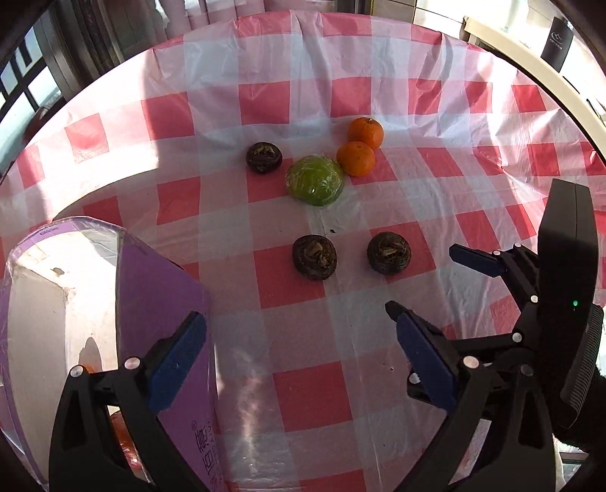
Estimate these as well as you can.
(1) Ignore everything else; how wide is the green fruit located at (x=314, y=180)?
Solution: 5.6 centimetres.
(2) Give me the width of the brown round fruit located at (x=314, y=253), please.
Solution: 3.7 centimetres.
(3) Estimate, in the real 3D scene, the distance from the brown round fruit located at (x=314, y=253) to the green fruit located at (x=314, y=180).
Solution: 7.2 centimetres.
